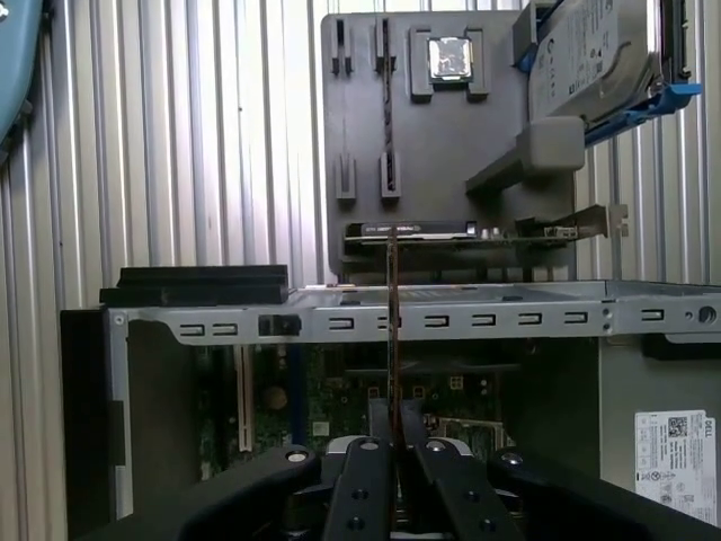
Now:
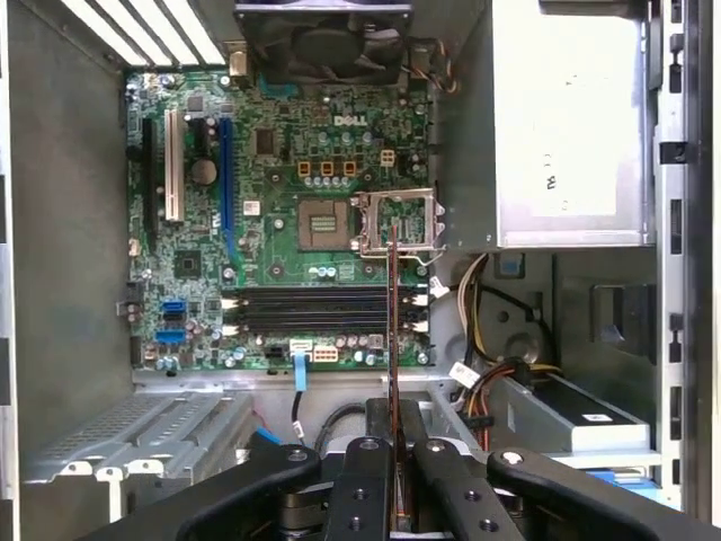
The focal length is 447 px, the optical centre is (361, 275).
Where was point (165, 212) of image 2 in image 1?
[238, 442]
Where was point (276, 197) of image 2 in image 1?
[345, 418]
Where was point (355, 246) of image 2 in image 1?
hidden
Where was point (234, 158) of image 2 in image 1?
[303, 380]
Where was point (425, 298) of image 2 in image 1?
hidden
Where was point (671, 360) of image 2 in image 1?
out of view
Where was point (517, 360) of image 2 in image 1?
out of view
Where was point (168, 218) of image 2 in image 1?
[241, 449]
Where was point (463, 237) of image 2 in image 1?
hidden
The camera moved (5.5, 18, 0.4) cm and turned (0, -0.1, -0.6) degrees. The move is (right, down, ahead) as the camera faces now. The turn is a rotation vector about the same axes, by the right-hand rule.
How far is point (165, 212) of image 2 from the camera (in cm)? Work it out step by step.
Same point in image 1: (238, 442)
Lens distortion: small
Corrected for the turn = (238, 442) rotated by (0, 0.1, 0.6) degrees = (237, 441)
Shift in y = 441 - 212 = 229 px
Pixels from centre = 441 - 275 = 166 px
Depth = (focal length * move down - pixels from centre * move ahead) / shift = (447 * 18 - 166 * 0.4) / 229 = (8046 - 66.4) / 229 = 7979.6 / 229 = 34.8 cm
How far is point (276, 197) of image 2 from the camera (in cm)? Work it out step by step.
Same point in image 1: (345, 418)
Lens distortion: small
Corrected for the turn = (345, 418) rotated by (0, 0.1, 0.6) degrees = (344, 418)
Shift in y = 418 - 197 = 221 px
Pixels from centre = 418 - 275 = 143 px
Depth = (focal length * move down - pixels from centre * move ahead) / shift = (447 * 18 - 143 * 0.4) / 221 = (8046 - 57.2) / 221 = 7988.8 / 221 = 36.1 cm
